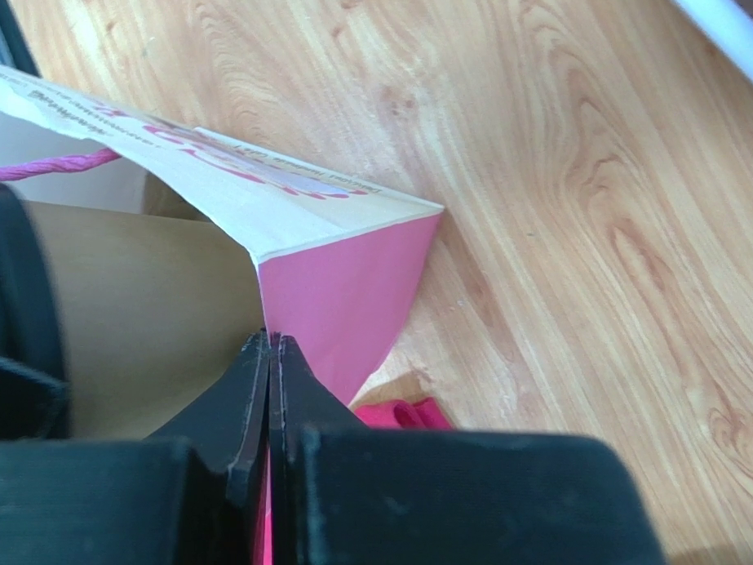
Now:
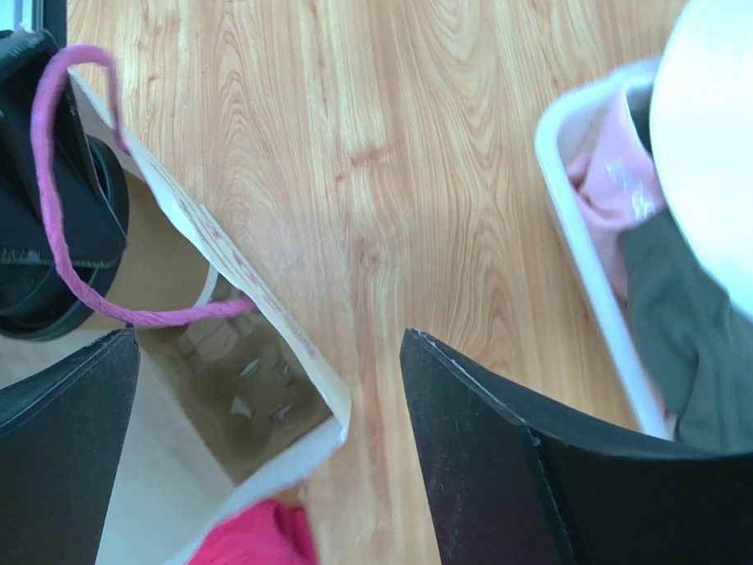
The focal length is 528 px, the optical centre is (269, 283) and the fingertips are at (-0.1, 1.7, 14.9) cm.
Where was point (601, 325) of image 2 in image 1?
[724, 46]
